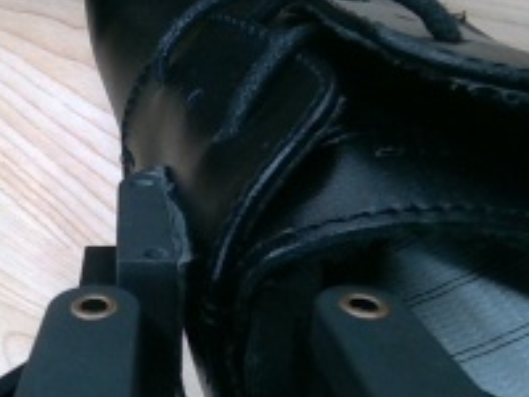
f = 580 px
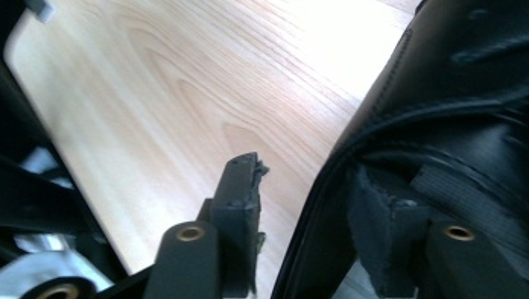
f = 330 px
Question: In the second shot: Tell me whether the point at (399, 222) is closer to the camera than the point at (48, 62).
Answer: yes

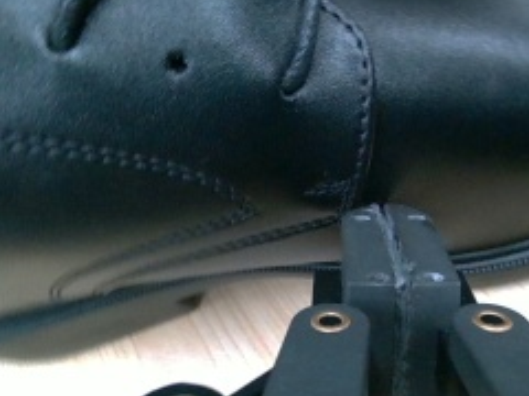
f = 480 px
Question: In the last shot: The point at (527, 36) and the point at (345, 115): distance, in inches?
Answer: about 1.6 inches

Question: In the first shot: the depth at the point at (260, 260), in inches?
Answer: about 3.2 inches

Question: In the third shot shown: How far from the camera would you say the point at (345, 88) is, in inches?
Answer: about 3.5 inches

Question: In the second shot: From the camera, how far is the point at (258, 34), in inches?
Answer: about 9.0 inches

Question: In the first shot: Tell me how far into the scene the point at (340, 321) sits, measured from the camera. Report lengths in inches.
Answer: about 2.9 inches

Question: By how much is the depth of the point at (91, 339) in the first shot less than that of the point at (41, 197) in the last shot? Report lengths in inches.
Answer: 1.0 inches

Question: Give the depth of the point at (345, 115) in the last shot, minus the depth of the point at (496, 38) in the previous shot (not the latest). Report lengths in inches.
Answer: 0.9 inches

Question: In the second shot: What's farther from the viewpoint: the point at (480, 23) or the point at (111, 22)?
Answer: the point at (111, 22)

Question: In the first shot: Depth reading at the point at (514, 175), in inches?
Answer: about 3.6 inches

